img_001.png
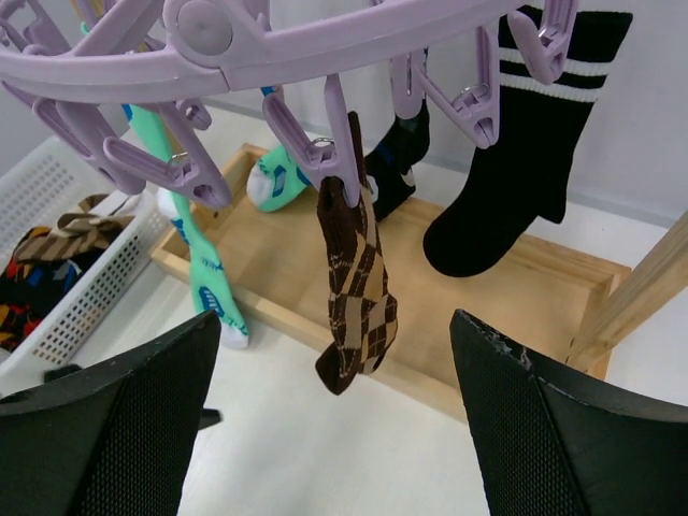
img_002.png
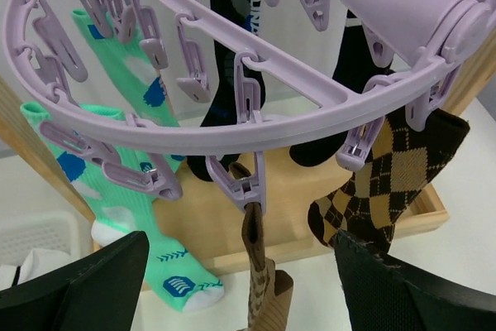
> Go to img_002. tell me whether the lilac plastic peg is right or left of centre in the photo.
Left
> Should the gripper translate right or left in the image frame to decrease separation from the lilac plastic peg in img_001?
Right
